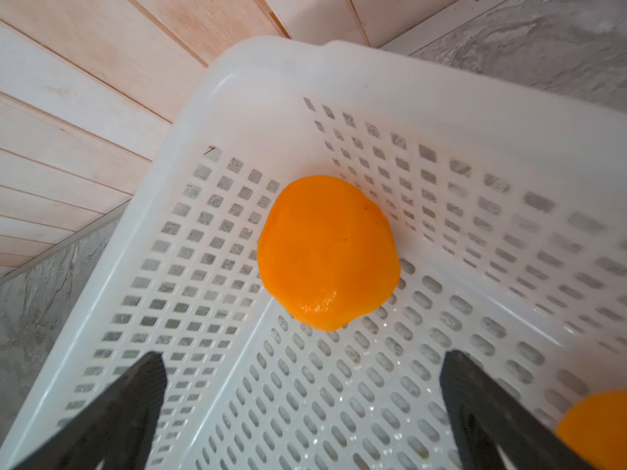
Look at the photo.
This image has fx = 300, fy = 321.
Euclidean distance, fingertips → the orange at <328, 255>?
0.050 m.
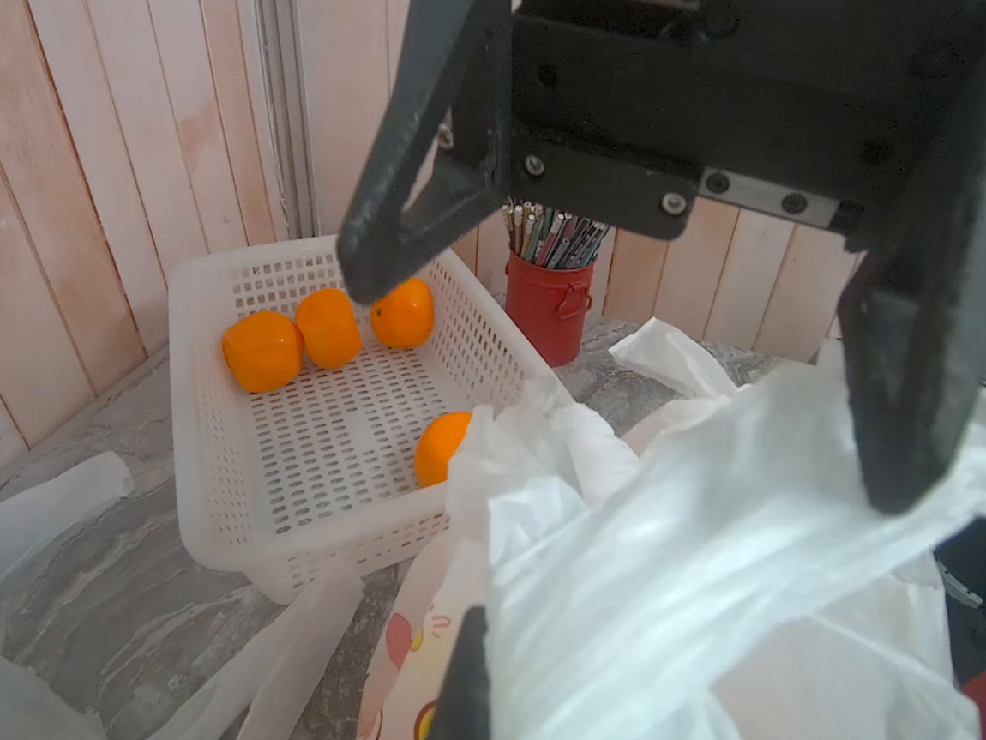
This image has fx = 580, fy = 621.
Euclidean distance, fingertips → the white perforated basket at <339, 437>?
0.443 m.
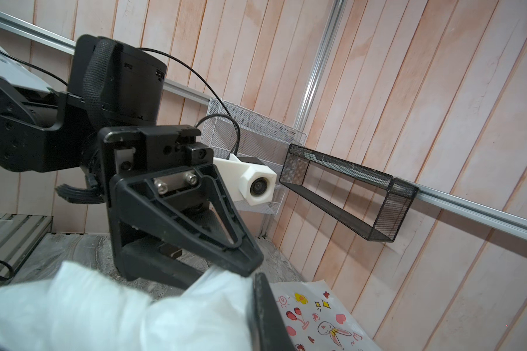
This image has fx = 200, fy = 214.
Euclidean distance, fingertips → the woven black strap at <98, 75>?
0.176 m.
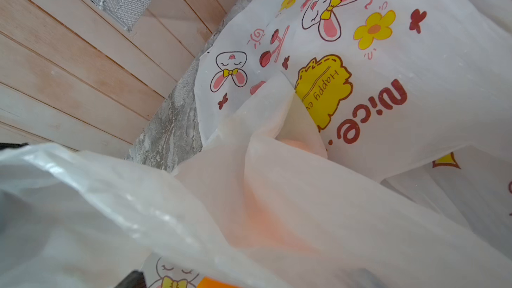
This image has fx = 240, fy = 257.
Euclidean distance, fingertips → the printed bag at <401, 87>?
0.188 m.
